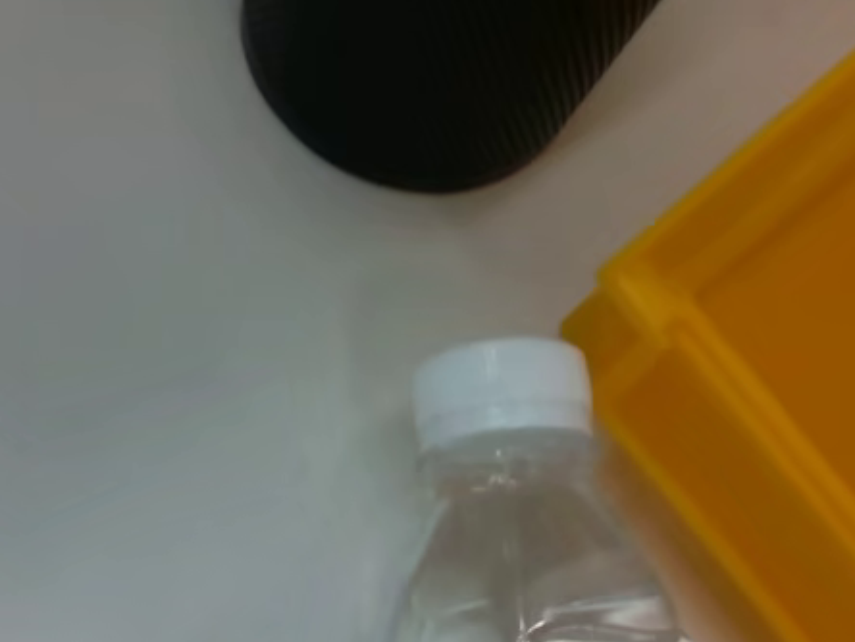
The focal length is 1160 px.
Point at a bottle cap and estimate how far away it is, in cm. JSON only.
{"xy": [480, 388], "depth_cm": 20.1}
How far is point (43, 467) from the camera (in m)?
0.224
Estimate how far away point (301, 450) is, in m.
0.234
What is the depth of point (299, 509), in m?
0.231
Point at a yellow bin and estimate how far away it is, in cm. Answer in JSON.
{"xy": [800, 326], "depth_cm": 26.0}
